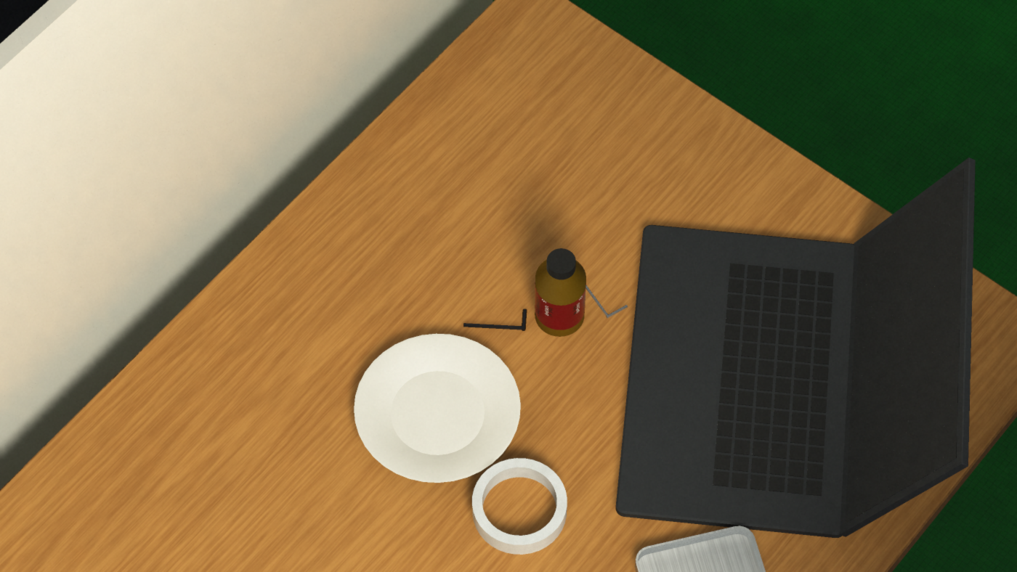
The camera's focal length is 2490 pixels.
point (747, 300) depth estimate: 2.65 m
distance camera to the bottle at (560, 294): 2.57 m
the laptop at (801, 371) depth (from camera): 2.61 m
